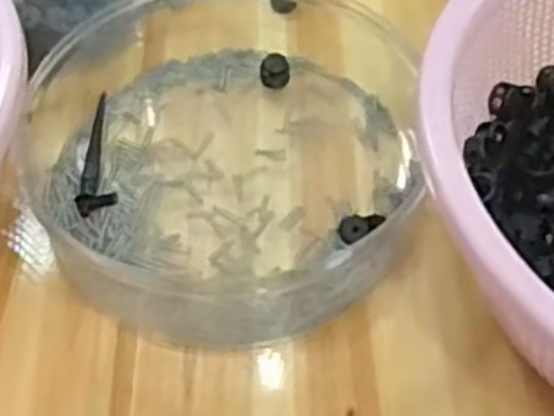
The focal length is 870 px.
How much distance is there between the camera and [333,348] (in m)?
0.392

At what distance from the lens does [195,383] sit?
0.387m

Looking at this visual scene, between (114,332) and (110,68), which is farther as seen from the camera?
(110,68)

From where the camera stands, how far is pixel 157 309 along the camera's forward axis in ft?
1.332

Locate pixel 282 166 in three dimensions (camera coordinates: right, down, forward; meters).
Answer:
(0.002, -0.022, 0.455)

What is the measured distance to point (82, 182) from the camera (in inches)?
17.47

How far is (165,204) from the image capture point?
44.0 centimetres

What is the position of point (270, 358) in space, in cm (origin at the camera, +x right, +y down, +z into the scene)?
(-0.3, 6.7, 39.0)

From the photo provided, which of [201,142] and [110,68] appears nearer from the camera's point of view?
[201,142]

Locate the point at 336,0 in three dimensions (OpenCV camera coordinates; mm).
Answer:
(37, -129, 538)

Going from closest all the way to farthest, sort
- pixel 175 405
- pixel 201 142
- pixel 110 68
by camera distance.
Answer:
1. pixel 175 405
2. pixel 201 142
3. pixel 110 68

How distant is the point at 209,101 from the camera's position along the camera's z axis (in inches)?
19.12

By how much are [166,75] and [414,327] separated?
0.688 ft

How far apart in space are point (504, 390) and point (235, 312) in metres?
0.123

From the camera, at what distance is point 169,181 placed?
1.473ft

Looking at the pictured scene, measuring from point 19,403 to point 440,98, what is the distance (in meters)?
0.223

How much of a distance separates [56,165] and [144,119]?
55mm

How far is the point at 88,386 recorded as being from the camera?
0.388 m

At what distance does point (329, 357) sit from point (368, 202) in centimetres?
8.7

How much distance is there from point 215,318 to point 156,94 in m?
0.150

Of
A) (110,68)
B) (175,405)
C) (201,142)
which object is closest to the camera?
(175,405)

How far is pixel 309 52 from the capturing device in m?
0.513
